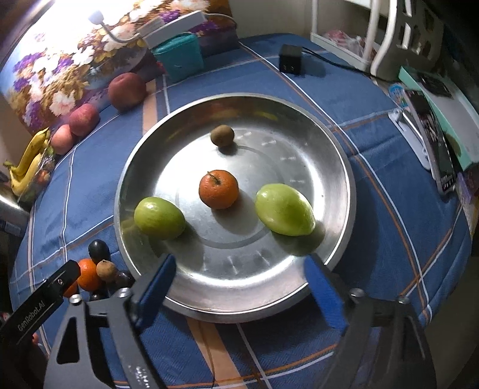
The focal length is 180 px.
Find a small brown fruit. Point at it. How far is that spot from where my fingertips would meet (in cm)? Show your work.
Where the fingertips would meet: at (240, 256), depth ≈ 12.9 cm
Small brown fruit: at (221, 137), depth ≈ 19.2 cm
Ahead = object depth - fingertip depth = 19.2 - 12.9 = 6.3 cm
Right of the fingertips ≈ -1.9 cm
Down from the fingertips ≈ -11.2 cm
Distance = √(ahead² + right² + down²) = √(6.3² + (-1.9)² + (-11.2)²) = 13.0 cm
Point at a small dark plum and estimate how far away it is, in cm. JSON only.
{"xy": [98, 250], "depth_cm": 16.2}
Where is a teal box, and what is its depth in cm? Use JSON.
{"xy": [178, 54], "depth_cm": 22.9}
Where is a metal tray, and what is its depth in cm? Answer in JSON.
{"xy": [240, 272], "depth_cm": 15.5}
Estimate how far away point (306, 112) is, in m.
0.169
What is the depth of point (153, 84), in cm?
29.6
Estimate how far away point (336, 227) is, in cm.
13.4
